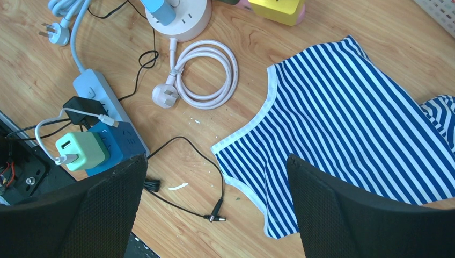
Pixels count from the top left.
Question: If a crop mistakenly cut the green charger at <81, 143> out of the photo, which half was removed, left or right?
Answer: left

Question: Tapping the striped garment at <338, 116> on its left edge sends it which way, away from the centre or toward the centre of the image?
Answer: away from the centre

